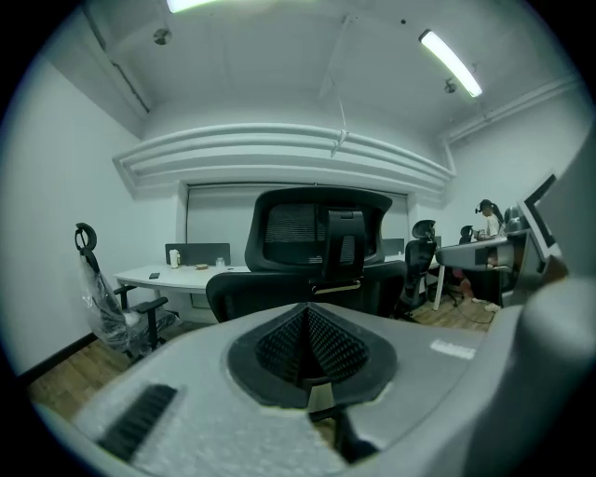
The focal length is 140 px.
**How far into the scene is the spot at pixel x=419, y=239, counting from the camera?**
Looks like 103 cm.

**Please report the distance between the lens and the spot at pixel x=310, y=123.**
About 154 cm from the camera.

**Give the depth of the spot at pixel x=378, y=158 relative to the camera.**
Approximately 143 cm.

**farther from camera: the spot at pixel x=209, y=138 than the spot at pixel x=192, y=303? Reply YES or NO.**
NO

